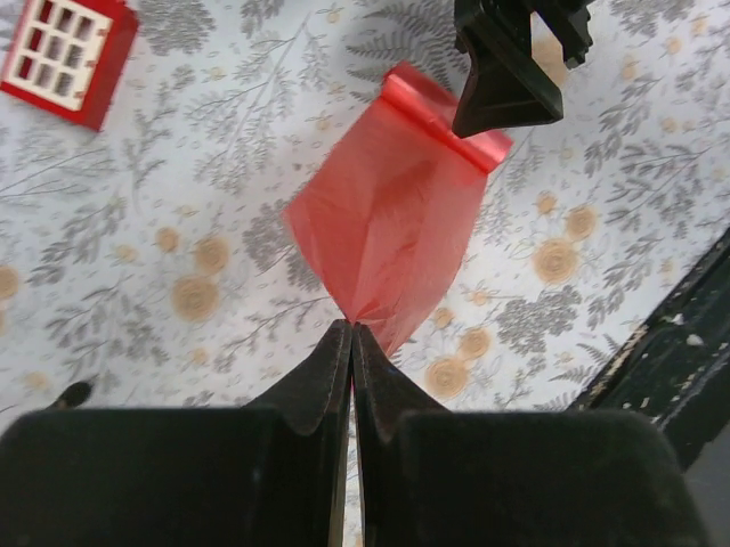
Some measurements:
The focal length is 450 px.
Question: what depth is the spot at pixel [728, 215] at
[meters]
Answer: The depth is 0.420 m.

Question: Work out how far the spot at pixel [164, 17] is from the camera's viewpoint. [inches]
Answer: Roughly 14.2 in from the viewpoint.

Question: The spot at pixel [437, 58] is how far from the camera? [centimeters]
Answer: That's 38.2 cm.

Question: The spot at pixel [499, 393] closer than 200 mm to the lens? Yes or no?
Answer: No.

